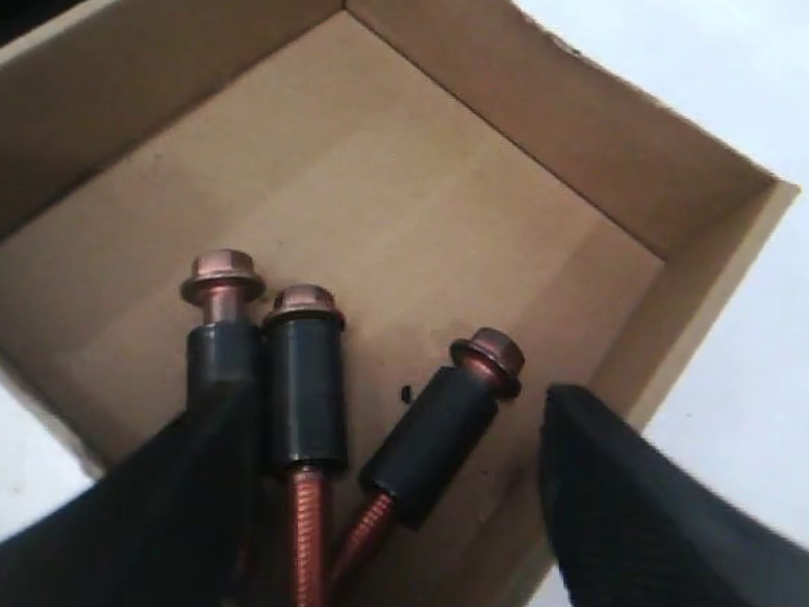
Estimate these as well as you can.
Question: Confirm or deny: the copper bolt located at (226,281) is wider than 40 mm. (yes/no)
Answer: No.

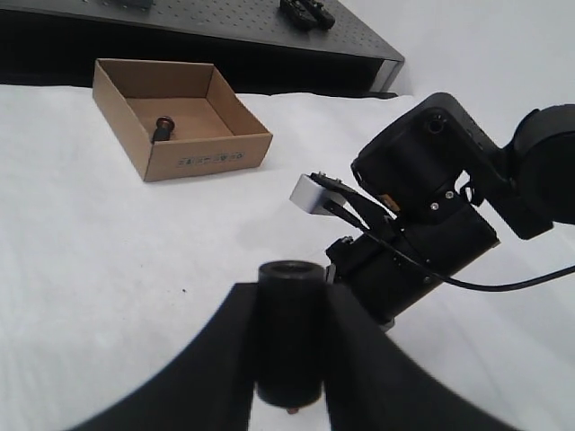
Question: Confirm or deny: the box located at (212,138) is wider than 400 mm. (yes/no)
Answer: No.

